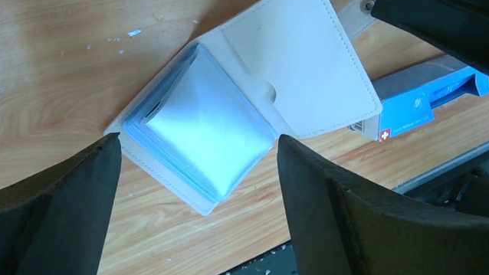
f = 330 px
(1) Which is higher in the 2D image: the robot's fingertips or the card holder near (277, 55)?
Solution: the card holder near (277, 55)
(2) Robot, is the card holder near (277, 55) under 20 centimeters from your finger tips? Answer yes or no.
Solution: yes
